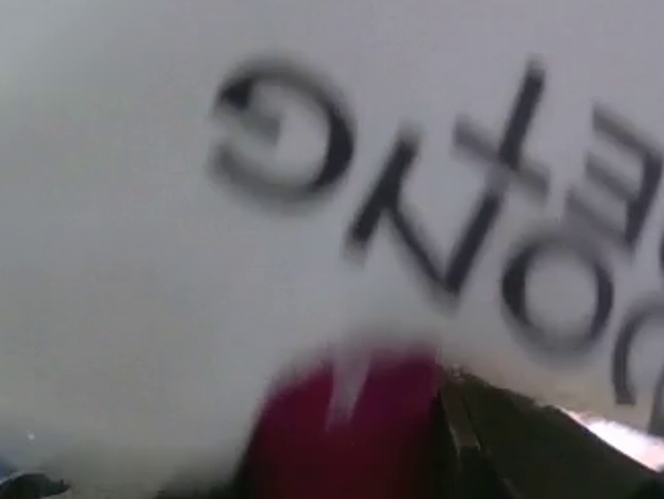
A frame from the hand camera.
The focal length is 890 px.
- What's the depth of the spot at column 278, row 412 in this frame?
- About 9.5 centimetres.
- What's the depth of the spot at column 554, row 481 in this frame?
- About 7.4 centimetres.
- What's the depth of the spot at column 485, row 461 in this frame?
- About 8.2 centimetres.
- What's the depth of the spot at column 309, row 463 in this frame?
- About 9.7 centimetres.
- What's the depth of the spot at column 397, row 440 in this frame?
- About 9.8 centimetres.
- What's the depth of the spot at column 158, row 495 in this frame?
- About 7.2 centimetres.
